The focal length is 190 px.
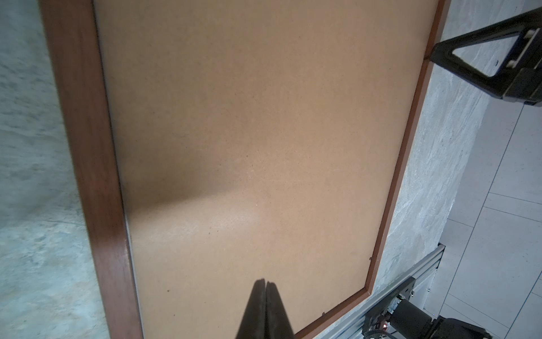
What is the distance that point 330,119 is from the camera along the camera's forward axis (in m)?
0.167

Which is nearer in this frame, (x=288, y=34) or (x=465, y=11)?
(x=288, y=34)

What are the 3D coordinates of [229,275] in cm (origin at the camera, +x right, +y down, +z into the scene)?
(-2.7, 7.5, 15.6)

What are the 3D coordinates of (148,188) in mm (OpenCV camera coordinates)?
(-66, 5, 110)

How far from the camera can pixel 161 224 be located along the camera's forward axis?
4.69 inches

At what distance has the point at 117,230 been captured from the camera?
0.103 meters

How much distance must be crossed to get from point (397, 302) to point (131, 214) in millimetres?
548

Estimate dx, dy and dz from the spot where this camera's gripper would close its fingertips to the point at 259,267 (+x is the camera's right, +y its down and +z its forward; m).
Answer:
(-0.002, 0.025, 0.077)

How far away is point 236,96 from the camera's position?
0.120 meters

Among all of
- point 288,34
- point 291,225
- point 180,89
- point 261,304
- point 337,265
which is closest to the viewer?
point 261,304

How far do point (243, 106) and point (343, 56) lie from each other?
0.099 meters

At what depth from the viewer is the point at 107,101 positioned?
0.294ft

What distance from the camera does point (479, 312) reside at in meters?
0.530

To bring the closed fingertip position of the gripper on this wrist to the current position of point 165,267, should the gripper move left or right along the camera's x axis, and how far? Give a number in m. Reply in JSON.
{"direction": "left", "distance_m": 0.065}

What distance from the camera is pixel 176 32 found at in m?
0.096

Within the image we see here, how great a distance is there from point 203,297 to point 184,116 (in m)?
0.127

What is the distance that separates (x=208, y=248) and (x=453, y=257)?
0.759 meters

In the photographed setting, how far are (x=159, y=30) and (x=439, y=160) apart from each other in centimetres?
49.3

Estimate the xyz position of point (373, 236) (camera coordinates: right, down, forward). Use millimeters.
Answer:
(168, 81, 285)

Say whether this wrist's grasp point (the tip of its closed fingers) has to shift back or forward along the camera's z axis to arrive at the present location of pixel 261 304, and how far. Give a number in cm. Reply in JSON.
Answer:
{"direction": "back", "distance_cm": 2.0}

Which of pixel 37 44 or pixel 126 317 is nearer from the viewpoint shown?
pixel 37 44

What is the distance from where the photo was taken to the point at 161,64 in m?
0.096

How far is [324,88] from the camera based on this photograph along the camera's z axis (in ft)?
0.505

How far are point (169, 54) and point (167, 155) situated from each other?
5.0 centimetres

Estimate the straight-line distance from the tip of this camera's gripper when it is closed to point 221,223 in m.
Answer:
0.058

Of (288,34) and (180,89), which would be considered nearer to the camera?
(180,89)

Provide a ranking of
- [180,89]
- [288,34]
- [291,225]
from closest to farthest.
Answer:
[180,89]
[288,34]
[291,225]
